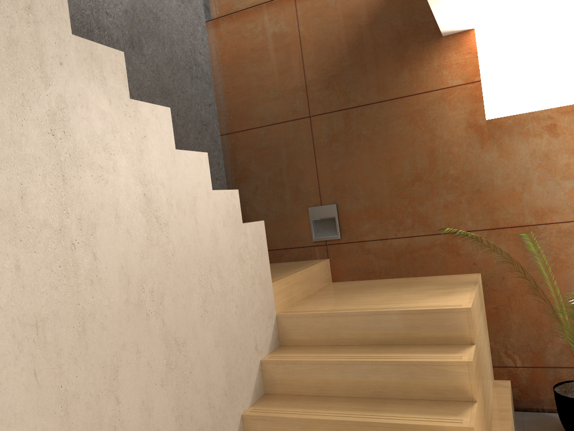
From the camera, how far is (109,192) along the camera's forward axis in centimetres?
175

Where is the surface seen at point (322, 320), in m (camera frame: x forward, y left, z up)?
(2.72, -0.19, -0.58)

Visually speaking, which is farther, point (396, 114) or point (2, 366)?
point (396, 114)

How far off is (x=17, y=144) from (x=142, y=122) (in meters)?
0.58

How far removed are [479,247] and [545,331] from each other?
739mm

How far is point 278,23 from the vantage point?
3794 mm

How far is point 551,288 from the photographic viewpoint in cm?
315

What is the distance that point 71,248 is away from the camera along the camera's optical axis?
1.58 metres

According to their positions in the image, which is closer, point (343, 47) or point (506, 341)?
point (506, 341)

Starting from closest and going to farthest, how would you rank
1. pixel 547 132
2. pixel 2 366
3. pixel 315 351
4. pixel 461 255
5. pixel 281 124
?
pixel 2 366
pixel 315 351
pixel 547 132
pixel 461 255
pixel 281 124

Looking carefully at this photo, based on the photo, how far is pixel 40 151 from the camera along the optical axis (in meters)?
1.51

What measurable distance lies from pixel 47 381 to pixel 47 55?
1.00 meters

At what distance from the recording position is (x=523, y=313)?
323cm

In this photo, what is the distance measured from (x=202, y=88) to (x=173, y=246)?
2.17m

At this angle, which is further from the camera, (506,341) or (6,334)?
(506,341)

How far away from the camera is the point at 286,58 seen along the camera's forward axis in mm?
3785

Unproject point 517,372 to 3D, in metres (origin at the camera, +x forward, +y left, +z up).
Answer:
(3.26, -1.51, -1.03)

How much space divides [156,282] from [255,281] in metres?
0.81

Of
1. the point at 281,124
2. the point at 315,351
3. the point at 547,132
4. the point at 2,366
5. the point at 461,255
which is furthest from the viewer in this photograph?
the point at 281,124

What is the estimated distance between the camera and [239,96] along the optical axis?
397cm

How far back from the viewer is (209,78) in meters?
4.01

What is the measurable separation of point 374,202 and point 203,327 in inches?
71.6

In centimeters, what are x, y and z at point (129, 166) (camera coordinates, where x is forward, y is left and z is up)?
(186, 59, 18)
